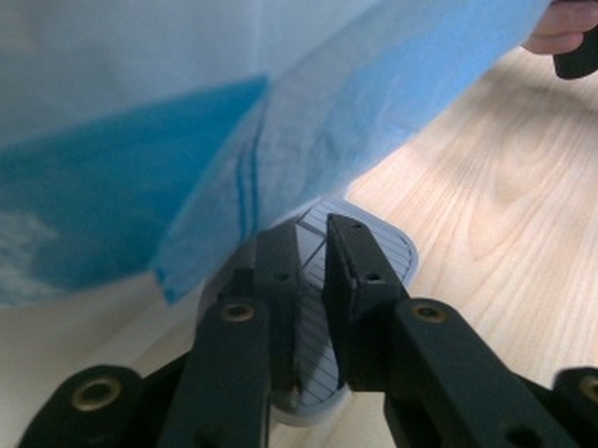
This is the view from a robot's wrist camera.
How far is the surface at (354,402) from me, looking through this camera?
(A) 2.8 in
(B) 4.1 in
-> B
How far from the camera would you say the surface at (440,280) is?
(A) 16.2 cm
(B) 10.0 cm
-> A
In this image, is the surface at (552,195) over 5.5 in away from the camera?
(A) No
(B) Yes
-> B
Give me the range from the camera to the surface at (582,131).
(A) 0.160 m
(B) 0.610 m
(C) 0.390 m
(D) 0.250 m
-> D
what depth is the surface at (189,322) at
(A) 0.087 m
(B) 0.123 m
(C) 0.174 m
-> B
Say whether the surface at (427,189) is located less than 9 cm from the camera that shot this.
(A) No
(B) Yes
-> A
